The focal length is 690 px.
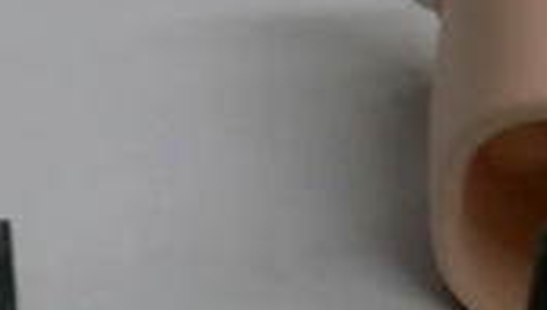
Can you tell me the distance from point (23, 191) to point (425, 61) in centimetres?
16.3

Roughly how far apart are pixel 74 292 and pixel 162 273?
22 millimetres

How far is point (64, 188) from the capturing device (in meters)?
0.177

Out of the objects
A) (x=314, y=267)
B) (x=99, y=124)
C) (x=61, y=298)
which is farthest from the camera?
(x=99, y=124)

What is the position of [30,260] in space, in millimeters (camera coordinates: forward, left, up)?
(157, 58, -25)

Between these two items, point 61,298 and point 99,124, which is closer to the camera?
point 61,298

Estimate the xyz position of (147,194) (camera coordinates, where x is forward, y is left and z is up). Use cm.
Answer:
(18.3, 3.4, -1.1)

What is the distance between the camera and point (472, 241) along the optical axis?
17.0 centimetres

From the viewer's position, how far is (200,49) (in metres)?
0.241

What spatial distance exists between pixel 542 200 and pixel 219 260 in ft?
0.320

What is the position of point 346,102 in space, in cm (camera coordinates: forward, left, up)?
(23.7, -2.4, 1.7)

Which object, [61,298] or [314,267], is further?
[314,267]

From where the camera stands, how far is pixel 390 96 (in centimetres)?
24.7

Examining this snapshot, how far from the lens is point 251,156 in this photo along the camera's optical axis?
0.672ft

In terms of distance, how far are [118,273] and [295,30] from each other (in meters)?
0.137

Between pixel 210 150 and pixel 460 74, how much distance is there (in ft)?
0.266

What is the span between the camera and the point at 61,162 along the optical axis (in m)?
0.183

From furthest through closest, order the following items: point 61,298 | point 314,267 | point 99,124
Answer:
point 99,124 → point 314,267 → point 61,298

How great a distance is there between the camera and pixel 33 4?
0.777 feet

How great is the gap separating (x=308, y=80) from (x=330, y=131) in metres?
0.027

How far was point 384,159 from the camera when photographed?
219 mm

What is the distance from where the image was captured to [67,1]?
0.801ft
